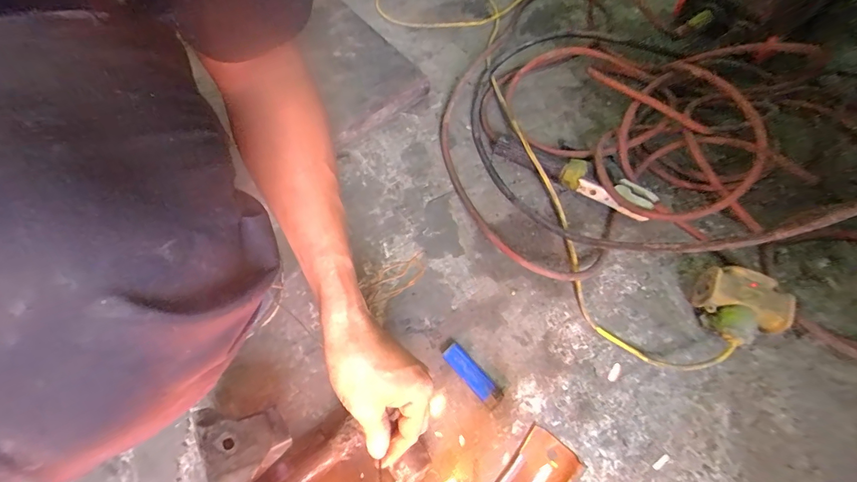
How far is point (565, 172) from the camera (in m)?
0.532
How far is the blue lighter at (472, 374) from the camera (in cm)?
44.6
